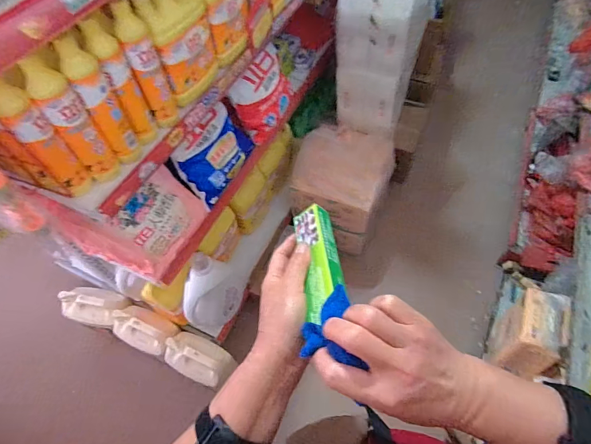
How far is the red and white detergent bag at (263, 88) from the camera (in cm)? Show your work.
Edges: (271, 43), (257, 145)
True size ≈ 32.2 cm
Apparent size = √((271 - 257)² + (145 - 43)²) = 103 px
Focal length ≈ 350 px
Depth = focal length × true size / apparent size = 350 × 32.2 / 103 = 109.4 cm
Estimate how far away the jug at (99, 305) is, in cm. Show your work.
Edges: (59, 292), (127, 306)
True size ≈ 24.5 cm
Apparent size = √((127 - 59)² + (306 - 292)²) = 69 px
Depth = focal length × true size / apparent size = 350 × 24.5 / 69 = 124.3 cm
